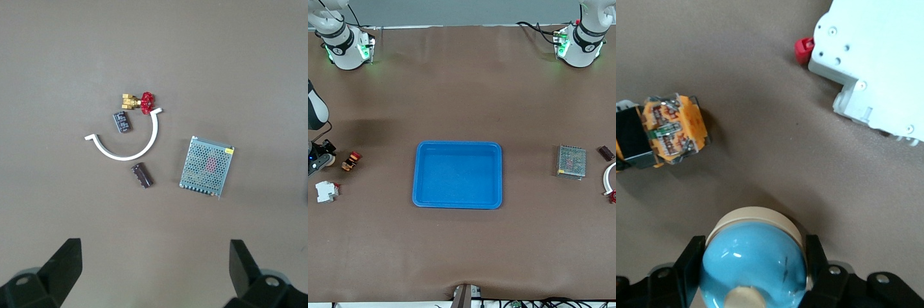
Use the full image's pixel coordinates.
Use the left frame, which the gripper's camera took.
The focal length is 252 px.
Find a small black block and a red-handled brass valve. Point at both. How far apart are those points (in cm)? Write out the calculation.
Small black block: at (122, 121), depth: about 59.3 cm
Red-handled brass valve: at (140, 100), depth: about 58.6 cm
Offset across the image: about 6.4 cm
Depth offset = 59.3 - 58.6 = 0.7 cm
Total distance = sqrt(offset across the image^2 + depth offset^2) = sqrt(6.4^2 + 0.7^2) = 6.4 cm
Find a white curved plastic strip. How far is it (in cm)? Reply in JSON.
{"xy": [126, 159], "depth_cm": 60.9}
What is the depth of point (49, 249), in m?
0.684
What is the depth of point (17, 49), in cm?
60.9
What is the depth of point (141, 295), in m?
0.686
